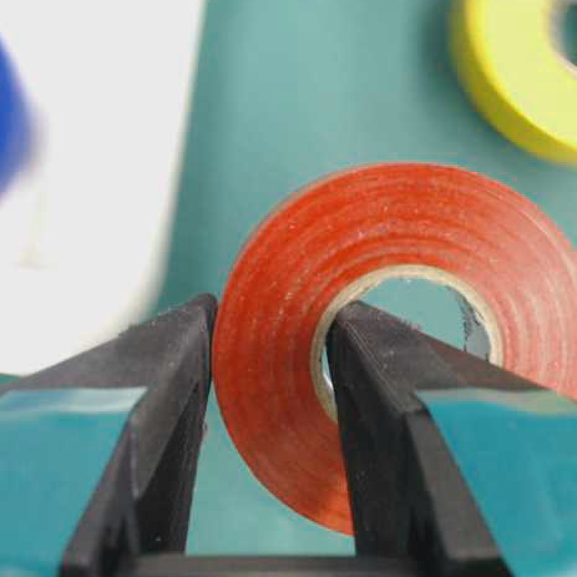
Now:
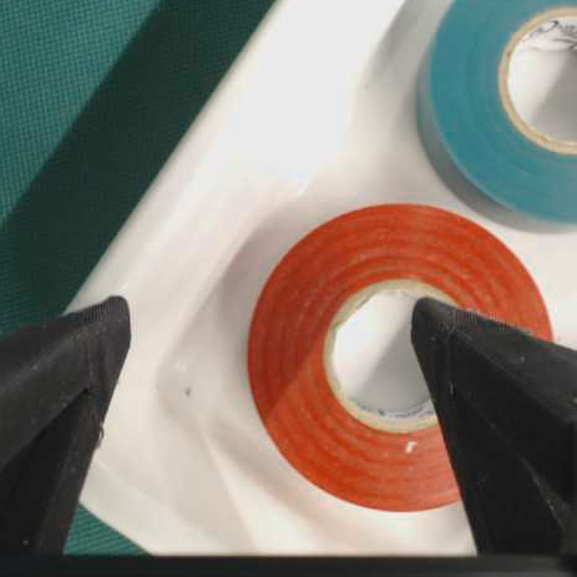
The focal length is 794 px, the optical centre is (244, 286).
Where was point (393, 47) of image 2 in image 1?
out of view
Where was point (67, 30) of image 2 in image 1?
out of view
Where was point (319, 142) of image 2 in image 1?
out of view
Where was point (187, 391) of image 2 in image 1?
out of view
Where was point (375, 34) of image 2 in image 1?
out of view
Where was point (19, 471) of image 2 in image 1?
on the gripper
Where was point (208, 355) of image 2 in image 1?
out of view
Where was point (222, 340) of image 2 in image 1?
out of view
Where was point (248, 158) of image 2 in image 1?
out of view
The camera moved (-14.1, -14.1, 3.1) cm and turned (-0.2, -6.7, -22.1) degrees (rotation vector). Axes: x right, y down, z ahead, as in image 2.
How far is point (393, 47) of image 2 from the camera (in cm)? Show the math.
In image 1: out of view, so can't triangulate
Estimated depth ~ 21.1 cm
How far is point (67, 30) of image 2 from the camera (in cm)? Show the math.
In image 1: out of view, so can't triangulate
Estimated depth ~ 21.0 cm
